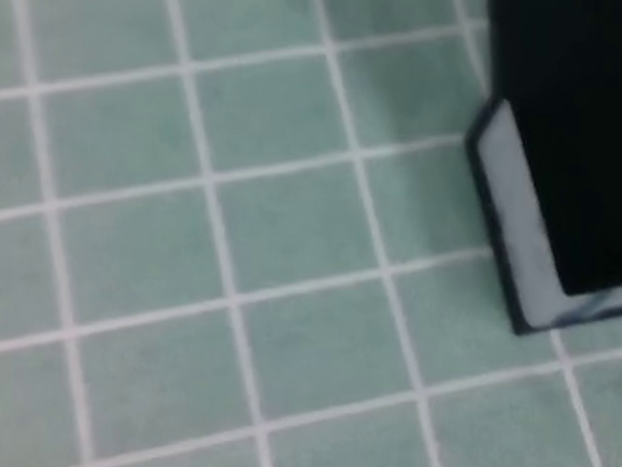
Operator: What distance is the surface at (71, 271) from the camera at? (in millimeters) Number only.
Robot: 333
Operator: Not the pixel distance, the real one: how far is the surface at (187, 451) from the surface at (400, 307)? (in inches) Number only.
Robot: 3.0
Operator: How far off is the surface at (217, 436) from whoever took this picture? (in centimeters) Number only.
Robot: 32.1
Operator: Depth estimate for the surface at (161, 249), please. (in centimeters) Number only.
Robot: 33.8
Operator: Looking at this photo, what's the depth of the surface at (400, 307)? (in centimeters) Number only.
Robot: 33.9
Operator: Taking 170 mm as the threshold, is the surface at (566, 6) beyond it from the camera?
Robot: Yes.
